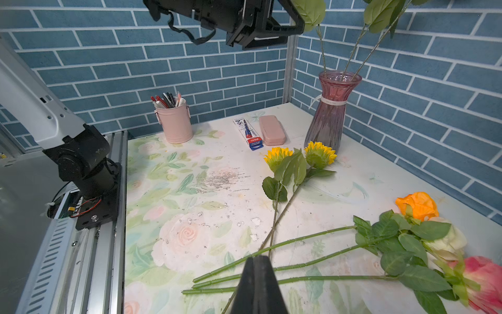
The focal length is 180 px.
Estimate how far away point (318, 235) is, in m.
0.348
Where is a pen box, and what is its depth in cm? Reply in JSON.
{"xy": [251, 138], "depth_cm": 60.1}
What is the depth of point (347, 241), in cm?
35.3
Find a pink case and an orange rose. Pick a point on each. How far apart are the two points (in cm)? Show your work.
Pink case: at (272, 133), depth ≈ 60.1 cm
Orange rose: at (422, 204), depth ≈ 35.7 cm
Offset in the image plane ≈ 32.5 cm
Depth offset = 60.1 - 35.7 = 24.4 cm
Distance = √(offset in the image plane² + depth offset²) = √(32.5² + 24.4²) = 40.6 cm
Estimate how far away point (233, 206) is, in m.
0.413
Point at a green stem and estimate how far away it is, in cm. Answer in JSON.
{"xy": [213, 273], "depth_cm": 30.2}
